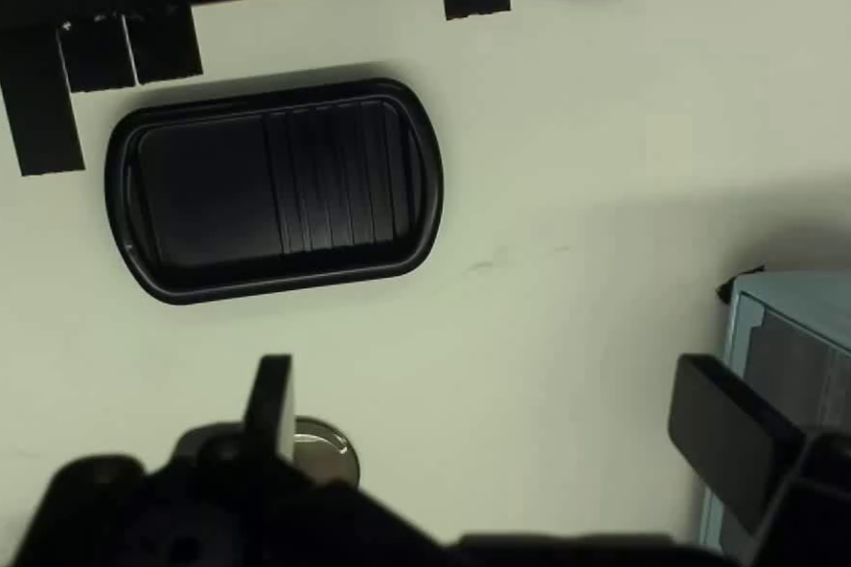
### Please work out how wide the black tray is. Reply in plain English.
roughly 15.1 cm

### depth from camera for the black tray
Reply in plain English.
It's about 55.2 cm away.

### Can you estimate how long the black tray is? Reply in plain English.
Best guess, 25.6 cm.

